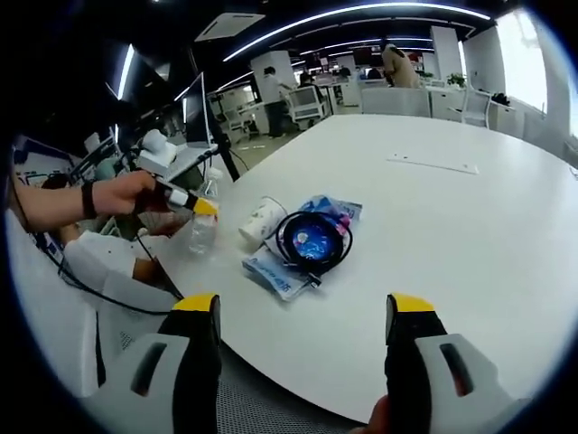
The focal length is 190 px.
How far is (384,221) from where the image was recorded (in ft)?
1.08

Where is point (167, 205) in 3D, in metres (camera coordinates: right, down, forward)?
(-0.237, -0.011, 0.287)

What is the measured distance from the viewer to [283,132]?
3.67 m

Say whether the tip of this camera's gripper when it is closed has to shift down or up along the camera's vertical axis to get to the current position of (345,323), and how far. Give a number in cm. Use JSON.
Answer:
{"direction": "down", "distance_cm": 8.7}

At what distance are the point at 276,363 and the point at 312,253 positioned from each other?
17.6 centimetres

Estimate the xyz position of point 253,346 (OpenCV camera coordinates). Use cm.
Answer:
(-6.1, 18.4, 20.7)

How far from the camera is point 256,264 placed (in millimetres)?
297

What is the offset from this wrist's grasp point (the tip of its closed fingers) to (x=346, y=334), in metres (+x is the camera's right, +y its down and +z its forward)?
(0.048, 0.097, 0.070)

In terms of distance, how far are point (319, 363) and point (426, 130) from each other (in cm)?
88.3

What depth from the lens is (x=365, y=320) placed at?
20.5 centimetres

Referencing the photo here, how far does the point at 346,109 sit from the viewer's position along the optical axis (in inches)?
178.65

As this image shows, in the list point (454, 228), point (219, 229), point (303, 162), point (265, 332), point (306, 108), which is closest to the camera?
point (265, 332)

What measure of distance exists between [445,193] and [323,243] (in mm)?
307

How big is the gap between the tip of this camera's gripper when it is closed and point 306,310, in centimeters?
13.7

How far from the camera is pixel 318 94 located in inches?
102.69

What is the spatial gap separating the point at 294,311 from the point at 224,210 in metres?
0.36

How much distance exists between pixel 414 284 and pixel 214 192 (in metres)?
0.39

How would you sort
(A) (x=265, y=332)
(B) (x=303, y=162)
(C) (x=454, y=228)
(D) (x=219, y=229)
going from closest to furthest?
(A) (x=265, y=332) → (C) (x=454, y=228) → (D) (x=219, y=229) → (B) (x=303, y=162)

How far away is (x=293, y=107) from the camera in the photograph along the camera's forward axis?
9.315ft

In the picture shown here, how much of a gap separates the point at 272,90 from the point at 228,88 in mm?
2199

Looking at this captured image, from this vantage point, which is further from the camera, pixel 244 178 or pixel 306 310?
pixel 244 178

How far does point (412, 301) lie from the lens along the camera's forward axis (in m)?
0.08

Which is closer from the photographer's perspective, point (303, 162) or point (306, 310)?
point (306, 310)

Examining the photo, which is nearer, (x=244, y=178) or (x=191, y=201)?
(x=191, y=201)

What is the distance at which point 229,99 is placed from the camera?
436.7cm

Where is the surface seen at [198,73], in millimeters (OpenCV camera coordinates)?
(-355, -489, 474)

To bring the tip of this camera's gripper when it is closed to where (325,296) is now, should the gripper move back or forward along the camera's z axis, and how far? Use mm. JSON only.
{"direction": "forward", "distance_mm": 121}
